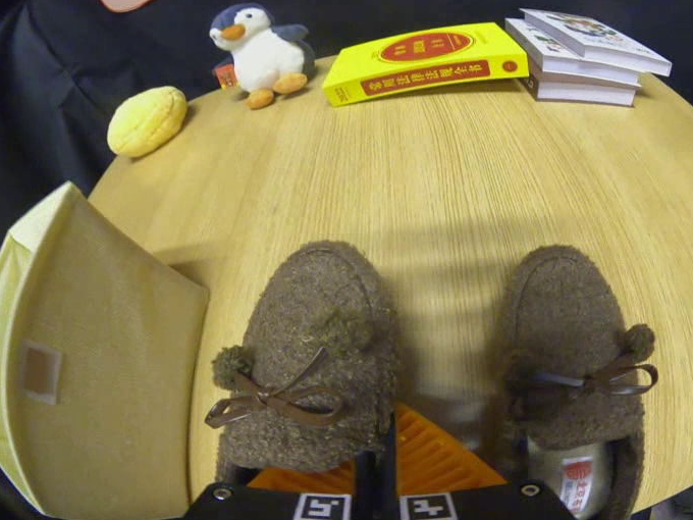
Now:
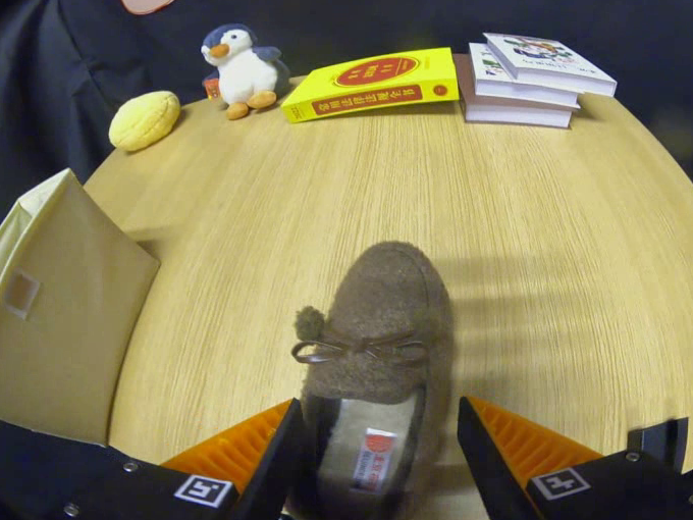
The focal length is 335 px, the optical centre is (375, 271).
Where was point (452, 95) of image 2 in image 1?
[522, 71]
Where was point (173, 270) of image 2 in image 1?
[231, 300]
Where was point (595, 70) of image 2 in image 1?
[648, 51]
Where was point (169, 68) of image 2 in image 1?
[163, 66]
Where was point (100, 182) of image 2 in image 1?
[105, 196]
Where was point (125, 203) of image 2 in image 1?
[141, 218]
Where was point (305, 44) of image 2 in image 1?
[322, 26]
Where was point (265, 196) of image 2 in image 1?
[335, 193]
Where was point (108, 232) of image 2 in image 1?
[135, 259]
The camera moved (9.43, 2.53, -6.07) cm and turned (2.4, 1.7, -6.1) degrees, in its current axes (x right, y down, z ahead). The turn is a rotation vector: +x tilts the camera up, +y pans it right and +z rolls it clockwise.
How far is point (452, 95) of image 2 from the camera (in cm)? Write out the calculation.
In image 1: (522, 71)
Lens distortion: too large to triangulate
Depth by eye ≈ 39.2 cm
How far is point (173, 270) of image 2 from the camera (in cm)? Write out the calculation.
In image 1: (231, 300)
Lens distortion: too large to triangulate
Depth by eye ≈ 34.0 cm
